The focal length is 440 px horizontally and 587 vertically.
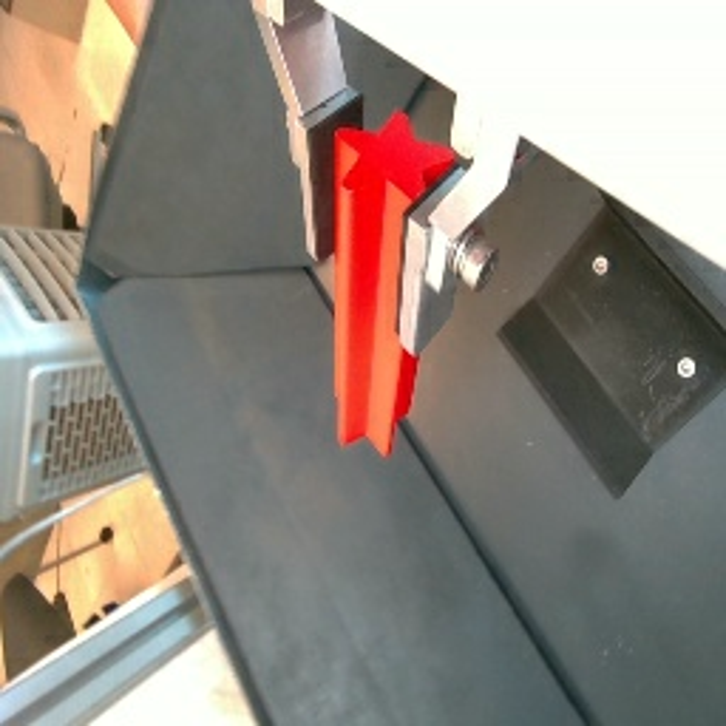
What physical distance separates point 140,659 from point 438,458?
11.30 inches

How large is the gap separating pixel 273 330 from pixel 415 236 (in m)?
0.358

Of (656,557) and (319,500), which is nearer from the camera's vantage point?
(656,557)

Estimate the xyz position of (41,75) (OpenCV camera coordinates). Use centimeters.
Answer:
(-166.4, -114.6, 232.7)

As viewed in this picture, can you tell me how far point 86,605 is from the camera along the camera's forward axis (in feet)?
7.997

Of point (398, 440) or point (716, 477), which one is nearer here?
point (716, 477)

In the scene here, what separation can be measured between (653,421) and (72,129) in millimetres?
2648

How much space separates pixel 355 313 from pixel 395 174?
0.037m

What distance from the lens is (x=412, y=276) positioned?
0.373ft

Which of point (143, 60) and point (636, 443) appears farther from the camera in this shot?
point (143, 60)

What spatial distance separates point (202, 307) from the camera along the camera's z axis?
45.8 centimetres

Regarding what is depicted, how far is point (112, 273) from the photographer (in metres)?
0.466

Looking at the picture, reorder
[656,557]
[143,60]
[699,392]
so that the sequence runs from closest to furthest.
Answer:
[699,392], [656,557], [143,60]

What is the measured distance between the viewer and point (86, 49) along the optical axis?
2068 mm

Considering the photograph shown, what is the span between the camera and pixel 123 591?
219.2 cm

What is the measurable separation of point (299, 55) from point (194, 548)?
349mm

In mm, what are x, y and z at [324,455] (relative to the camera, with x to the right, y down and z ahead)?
(-28, 64, 412)

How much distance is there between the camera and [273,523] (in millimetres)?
393

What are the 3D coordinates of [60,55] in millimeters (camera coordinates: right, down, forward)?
(-1474, -1159, 2200)

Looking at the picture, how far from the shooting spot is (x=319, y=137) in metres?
0.129

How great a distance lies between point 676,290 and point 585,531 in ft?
0.492

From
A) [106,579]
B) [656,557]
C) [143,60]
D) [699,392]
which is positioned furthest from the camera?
[106,579]

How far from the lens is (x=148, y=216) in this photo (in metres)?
0.440
